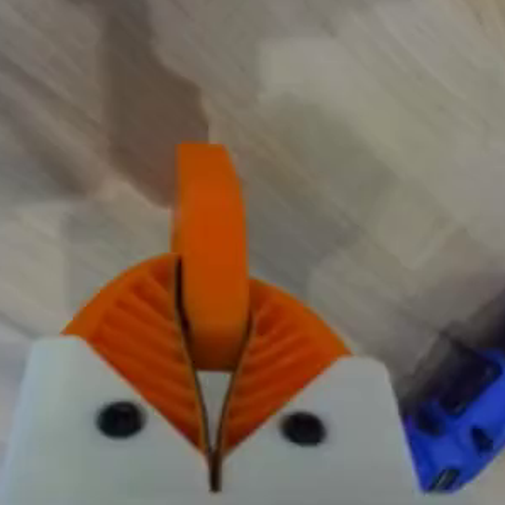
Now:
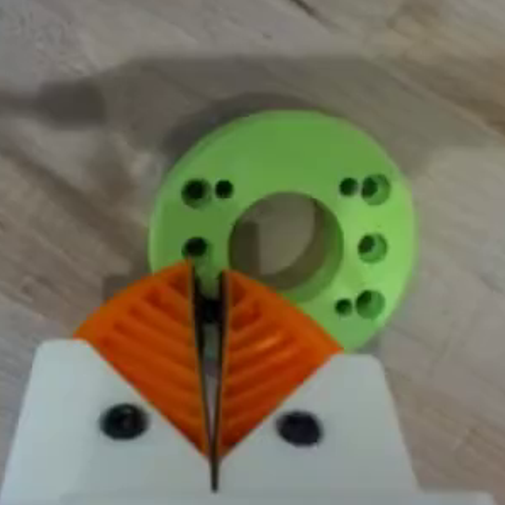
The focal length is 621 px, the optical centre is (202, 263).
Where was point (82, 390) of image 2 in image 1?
moved
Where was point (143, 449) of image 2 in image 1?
moved
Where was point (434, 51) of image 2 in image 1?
out of view
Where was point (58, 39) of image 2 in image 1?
out of view
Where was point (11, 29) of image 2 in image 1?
out of view
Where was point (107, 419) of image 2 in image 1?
on the gripper
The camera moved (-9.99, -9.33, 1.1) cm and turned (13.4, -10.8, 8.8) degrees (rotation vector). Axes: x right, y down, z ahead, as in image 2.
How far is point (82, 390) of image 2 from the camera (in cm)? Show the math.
Match in image 1: it moved, so can't triangulate
Depth by eye ≈ 14.7 cm
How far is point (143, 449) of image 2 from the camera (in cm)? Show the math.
Match in image 1: it moved, so can't triangulate
Depth by eye ≈ 12.8 cm
